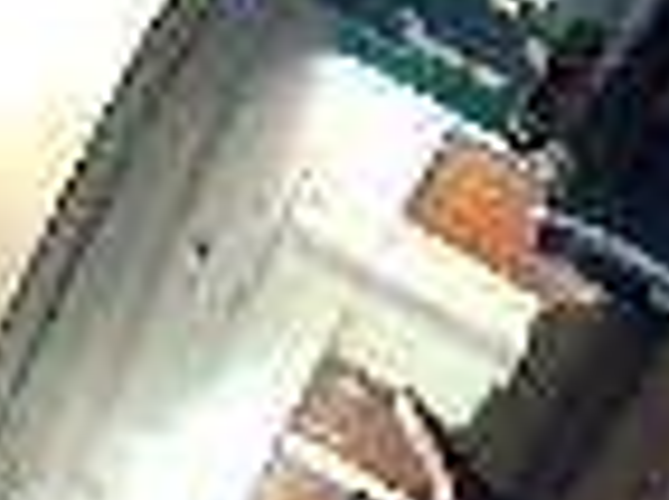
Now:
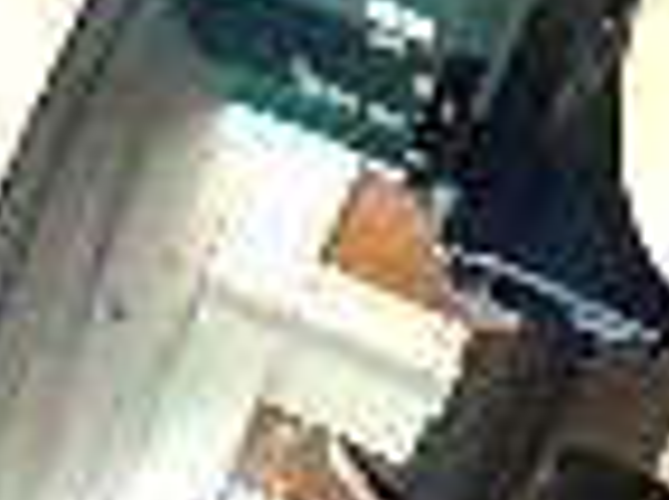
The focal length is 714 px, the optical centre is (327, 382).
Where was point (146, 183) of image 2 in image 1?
[242, 124]
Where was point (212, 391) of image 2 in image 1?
[281, 336]
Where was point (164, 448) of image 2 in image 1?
[229, 387]
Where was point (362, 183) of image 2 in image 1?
[455, 145]
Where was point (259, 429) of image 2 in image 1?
[323, 379]
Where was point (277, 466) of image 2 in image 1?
[337, 418]
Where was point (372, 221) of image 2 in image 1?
[461, 183]
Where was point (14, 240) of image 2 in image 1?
[111, 166]
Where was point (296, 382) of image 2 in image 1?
[367, 335]
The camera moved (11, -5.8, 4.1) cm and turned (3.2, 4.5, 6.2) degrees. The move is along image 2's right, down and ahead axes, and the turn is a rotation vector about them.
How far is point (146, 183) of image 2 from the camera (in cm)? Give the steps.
Match in image 1: (242, 124)
Lens distortion: too large to triangulate
Depth by eye ≈ 488.8 cm
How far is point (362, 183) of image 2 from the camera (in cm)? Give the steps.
Match in image 1: (455, 145)
Lens distortion: too large to triangulate
Depth by eye ≈ 600.8 cm
